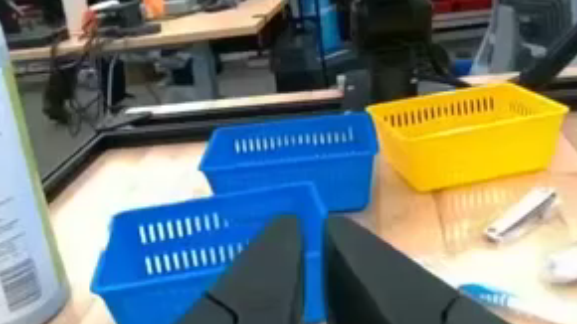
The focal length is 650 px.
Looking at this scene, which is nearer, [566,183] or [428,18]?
[566,183]

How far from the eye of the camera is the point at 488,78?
2.893 feet

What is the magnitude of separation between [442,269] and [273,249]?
38.9cm

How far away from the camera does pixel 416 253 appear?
48.4cm

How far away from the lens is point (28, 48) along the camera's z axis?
2.20 meters

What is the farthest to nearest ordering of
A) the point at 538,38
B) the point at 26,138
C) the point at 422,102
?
the point at 538,38, the point at 422,102, the point at 26,138

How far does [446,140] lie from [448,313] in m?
0.50

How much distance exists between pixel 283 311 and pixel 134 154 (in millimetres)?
728

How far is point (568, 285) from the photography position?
42.7cm

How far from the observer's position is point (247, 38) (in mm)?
2604

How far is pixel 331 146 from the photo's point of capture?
63.7 cm

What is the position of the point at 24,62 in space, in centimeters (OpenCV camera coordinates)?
(-92.2, -34.7, 218.7)

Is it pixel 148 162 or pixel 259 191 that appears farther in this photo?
pixel 148 162

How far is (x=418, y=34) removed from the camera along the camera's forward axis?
712 millimetres

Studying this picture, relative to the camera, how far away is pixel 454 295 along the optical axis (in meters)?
0.08

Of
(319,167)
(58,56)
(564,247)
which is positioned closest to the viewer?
(564,247)

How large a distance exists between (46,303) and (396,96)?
448mm

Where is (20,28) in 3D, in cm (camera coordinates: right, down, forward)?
(-102.2, -50.8, 238.3)

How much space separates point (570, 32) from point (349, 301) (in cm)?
70.8

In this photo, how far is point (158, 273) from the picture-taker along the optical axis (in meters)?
0.49

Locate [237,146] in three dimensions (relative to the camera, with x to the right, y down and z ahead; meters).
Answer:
(-0.051, -0.016, 0.642)

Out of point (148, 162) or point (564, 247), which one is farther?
point (148, 162)

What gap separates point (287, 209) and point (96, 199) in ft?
0.87
